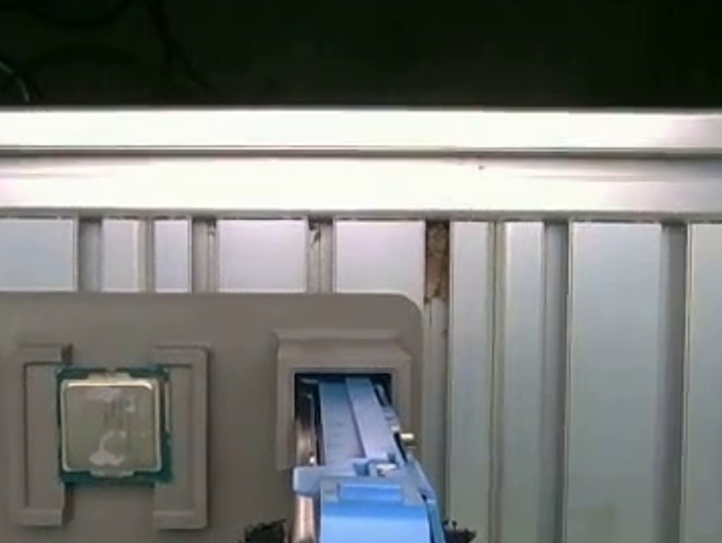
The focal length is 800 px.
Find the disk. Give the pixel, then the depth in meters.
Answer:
(364, 523), 0.131 meters

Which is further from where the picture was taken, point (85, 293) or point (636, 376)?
point (636, 376)

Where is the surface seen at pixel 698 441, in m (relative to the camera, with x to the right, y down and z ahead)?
(0.114, 0.057, 0.285)

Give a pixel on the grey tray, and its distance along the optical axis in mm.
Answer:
(218,328), 262 mm

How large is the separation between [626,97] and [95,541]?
3.325 ft

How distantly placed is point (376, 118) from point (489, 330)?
81 millimetres

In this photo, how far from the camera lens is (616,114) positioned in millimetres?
275

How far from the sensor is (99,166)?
265 millimetres

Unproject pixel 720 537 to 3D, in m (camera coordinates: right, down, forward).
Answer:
(0.122, 0.090, 0.287)

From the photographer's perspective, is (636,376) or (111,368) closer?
(111,368)

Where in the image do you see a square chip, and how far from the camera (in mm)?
[111,424], 250 mm

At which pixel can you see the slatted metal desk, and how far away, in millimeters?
[642, 392], 283 millimeters

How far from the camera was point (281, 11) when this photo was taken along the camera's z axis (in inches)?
42.61

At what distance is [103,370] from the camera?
9.92 inches

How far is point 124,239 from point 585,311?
159 millimetres

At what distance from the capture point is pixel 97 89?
1.08 m

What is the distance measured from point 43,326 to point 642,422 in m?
0.20

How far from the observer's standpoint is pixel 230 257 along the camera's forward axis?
270 millimetres

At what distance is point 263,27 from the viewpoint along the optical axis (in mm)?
1083

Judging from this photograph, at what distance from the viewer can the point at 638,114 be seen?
0.903 ft
